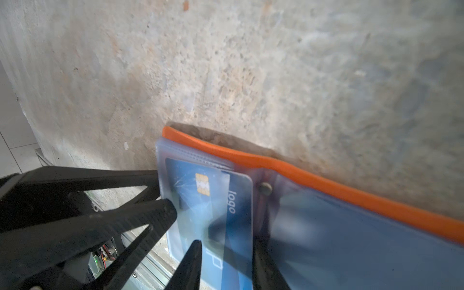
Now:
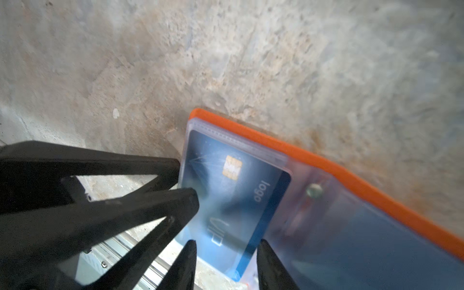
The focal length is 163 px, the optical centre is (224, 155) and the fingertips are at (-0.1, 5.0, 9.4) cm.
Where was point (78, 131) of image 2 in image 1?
[104, 161]
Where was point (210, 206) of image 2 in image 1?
[199, 226]
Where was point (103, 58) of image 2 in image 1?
[112, 104]
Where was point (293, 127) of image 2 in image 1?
[255, 149]
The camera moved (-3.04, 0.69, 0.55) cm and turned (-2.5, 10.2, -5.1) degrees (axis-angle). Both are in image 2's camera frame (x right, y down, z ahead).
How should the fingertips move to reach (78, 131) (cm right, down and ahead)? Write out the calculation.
Match in image 1: (104, 161)
Lens distortion: small
With the camera's turn undone = (104, 161) rotated by (2.5, -10.2, 5.1) degrees = (52, 140)
Disparity in x = 52 - 78 = -26 px
Pixels from centre = 52 - 224 = -172 px
Depth = (focal length × move right - pixels from centre × move ahead) / disparity = (163 × (-3.04) - (-172) × 0.55) / (-26) = (-495.52 - (-94.6)) / (-26) = -400.92 / (-26) = 15.4 cm
Right of the camera = (x - centre x) × depth / focal length = (78 - 224) × 15.4 / 163 = -13.8 cm
Down from the camera = (y - centre y) × depth / focal length = (131 - 155) × 15.4 / 163 = -2.3 cm
From the fingertips = (right, down, depth) - fingertips = (-13.8, -2.3, 15.4) - (-0.1, 5.0, 9.4) = (-13.7, -7.3, 6.0) cm
If I closed now, would that point be between the fingertips? no
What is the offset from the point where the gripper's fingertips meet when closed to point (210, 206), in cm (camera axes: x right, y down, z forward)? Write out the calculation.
Match in image 1: (199, 226)
Lens distortion: small
With the camera's turn undone = (199, 226) rotated by (2.5, -10.2, 5.1) degrees = (163, 217)
Disparity in x = 163 - 210 = -47 px
Pixels from centre = 163 - 224 = -61 px
Depth = (focal length × move right - pixels from centre × move ahead) / disparity = (163 × (-3.04) - (-61) × 0.55) / (-47) = (-495.52 - (-33.55)) / (-47) = -461.97 / (-47) = 9.8 cm
Right of the camera ≈ -0.8 cm
Down from the camera ≈ 2.8 cm
From the fingertips = (right, down, depth) - fingertips = (-0.8, 2.8, 9.8) - (-0.1, 5.0, 9.4) = (-0.7, -2.2, 0.4) cm
If I closed now, would that point be between the fingertips? no
